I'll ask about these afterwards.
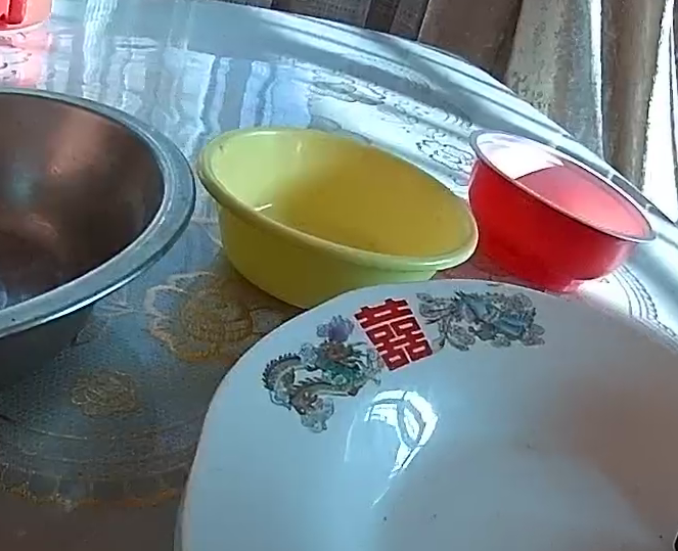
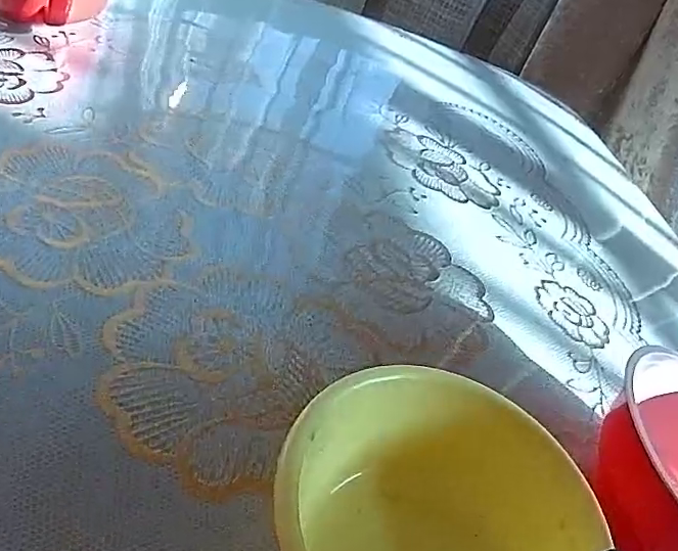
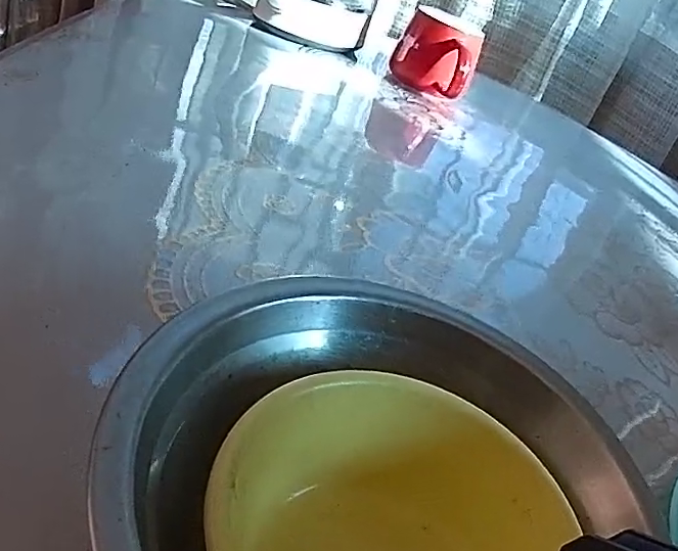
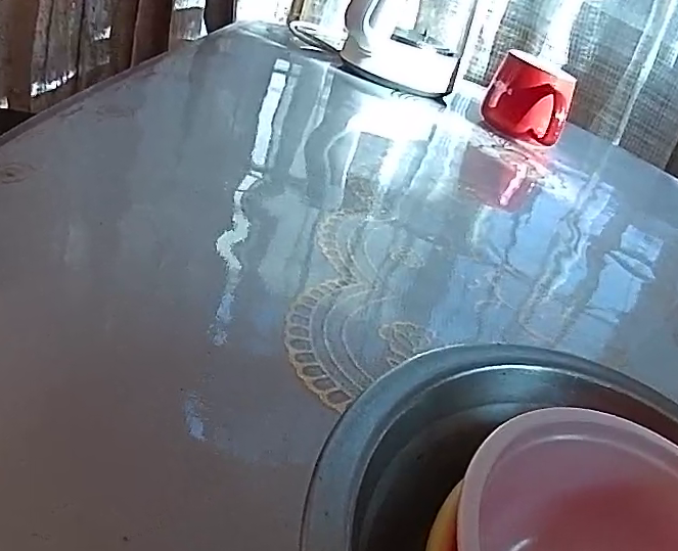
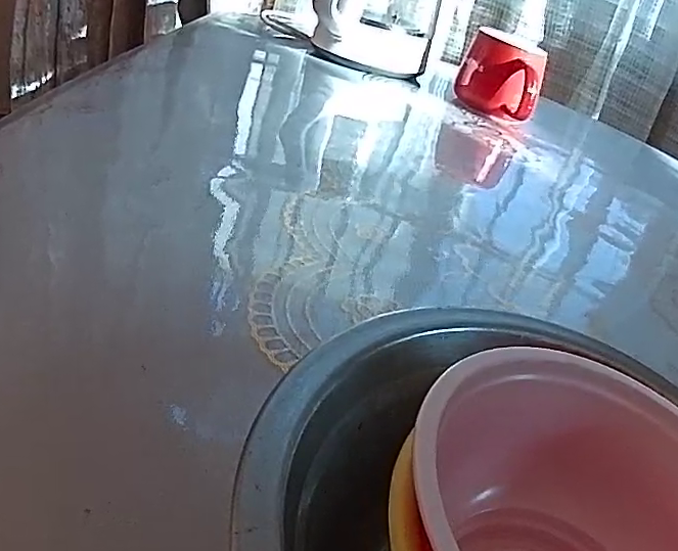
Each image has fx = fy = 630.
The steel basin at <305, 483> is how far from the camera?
Roughly 12.9 centimeters.
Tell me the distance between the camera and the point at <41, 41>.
The depth is 112.1 centimeters.
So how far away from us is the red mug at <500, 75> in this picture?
It's roughly 62.4 centimeters from the lens.
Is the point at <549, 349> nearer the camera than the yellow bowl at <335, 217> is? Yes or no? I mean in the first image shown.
Yes
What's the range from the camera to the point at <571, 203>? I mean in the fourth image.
Somewhere near 53.0 centimeters.
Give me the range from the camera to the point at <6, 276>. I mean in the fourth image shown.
23.3 centimeters or so.
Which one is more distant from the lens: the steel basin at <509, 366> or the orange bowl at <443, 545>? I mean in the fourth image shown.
The steel basin sits farther back.
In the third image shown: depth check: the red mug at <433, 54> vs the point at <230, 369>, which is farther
That's the red mug at <433, 54>.
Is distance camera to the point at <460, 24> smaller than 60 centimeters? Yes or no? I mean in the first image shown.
No
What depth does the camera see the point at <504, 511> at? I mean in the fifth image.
About 16.4 centimeters.
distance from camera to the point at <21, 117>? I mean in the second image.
About 30.8 centimeters from the camera.
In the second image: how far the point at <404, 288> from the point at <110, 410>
It comes to 16.4 centimeters.
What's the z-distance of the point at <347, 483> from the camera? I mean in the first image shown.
I'd estimate 14.8 centimeters.
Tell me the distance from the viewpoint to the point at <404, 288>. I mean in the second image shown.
The camera is 31.3 centimeters from the point at <404, 288>.
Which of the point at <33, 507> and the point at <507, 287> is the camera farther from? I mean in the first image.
The point at <507, 287>, by depth.
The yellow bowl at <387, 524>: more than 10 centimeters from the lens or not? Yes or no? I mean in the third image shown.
Yes
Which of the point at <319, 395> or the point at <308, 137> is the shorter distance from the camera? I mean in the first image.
The point at <319, 395>, by the look of it.
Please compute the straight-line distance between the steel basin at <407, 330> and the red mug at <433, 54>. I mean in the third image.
That's roughly 50.4 centimeters.
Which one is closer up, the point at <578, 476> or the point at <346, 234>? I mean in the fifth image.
Looks like the point at <578, 476>.
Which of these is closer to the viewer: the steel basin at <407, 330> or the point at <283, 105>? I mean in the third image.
Closer: the steel basin at <407, 330>
